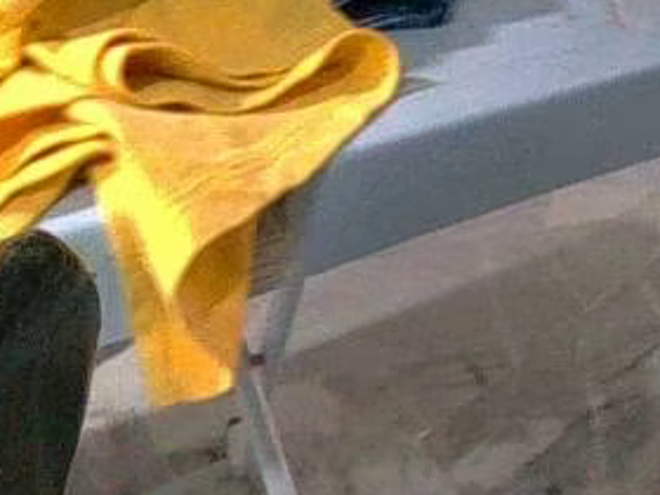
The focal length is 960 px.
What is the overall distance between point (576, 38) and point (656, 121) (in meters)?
0.045

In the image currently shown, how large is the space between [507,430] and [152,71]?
94.7 cm

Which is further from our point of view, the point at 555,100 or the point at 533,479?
the point at 533,479

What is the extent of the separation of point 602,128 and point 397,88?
0.081 metres

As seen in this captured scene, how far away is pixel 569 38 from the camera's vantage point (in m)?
0.372

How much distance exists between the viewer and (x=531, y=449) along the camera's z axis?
1.130 meters

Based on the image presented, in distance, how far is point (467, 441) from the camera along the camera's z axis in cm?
114.7

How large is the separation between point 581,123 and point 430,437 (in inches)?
34.24

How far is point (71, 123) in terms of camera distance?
27.2cm

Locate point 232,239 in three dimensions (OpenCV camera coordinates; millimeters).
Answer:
(-25, -2, 245)

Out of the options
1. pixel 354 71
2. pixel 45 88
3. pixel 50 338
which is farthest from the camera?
pixel 354 71

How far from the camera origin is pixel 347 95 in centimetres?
30.2

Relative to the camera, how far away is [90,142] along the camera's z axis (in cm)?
26.3

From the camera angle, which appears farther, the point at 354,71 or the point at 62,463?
the point at 354,71

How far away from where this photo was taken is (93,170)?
263 millimetres

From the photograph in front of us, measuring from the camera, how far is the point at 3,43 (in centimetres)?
30.9

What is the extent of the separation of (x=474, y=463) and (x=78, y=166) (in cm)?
93.4

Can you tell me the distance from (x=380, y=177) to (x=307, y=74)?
0.049 metres

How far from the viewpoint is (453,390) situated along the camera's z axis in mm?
1225

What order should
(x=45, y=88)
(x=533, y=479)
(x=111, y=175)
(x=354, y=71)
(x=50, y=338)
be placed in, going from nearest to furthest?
(x=50, y=338)
(x=111, y=175)
(x=45, y=88)
(x=354, y=71)
(x=533, y=479)

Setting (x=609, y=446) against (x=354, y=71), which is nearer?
(x=354, y=71)

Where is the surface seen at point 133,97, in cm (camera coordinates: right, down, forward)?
(-5.9, -4.5, 28.5)

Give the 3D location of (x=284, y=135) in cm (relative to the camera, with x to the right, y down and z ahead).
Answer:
(-1.3, -3.1, 26.3)
